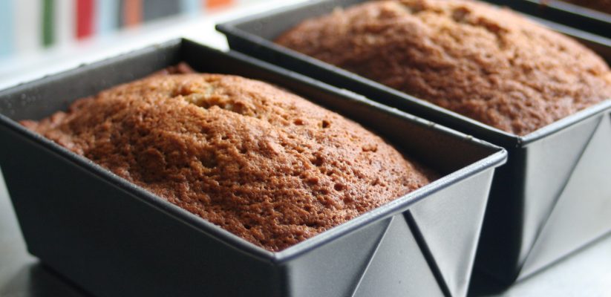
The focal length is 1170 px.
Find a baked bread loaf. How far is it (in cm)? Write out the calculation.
Location: (235, 152)
Edges: (21, 122), (422, 185)
Size in pixels = √((422 - 21)² + (185 - 122)²) = 406 px
Real size ≈ 18.0 cm
Depth = focal length × real size / size in pixels = 1170 × 18.0 / 406 = 51.9 cm
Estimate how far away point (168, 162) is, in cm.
51.7
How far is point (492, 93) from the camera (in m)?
0.59
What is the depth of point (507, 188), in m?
0.53
